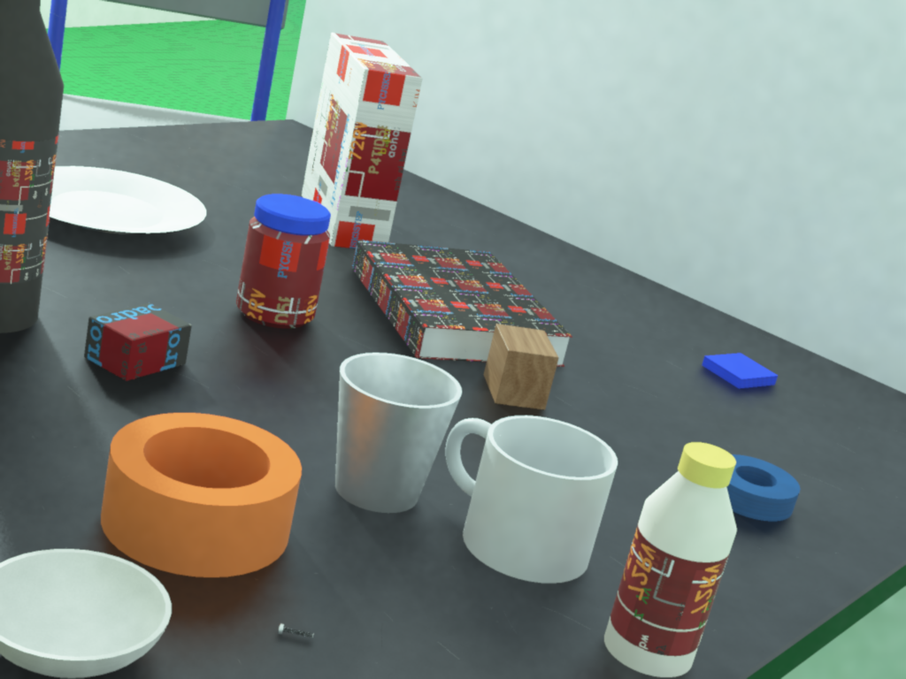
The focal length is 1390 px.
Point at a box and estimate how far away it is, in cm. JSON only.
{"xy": [361, 138], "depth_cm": 135.0}
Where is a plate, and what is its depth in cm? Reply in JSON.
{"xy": [121, 202], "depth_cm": 136.4}
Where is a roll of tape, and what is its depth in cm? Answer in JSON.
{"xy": [762, 490], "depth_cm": 102.9}
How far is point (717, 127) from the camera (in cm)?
143.6
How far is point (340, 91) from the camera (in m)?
1.404
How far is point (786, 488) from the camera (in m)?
1.041
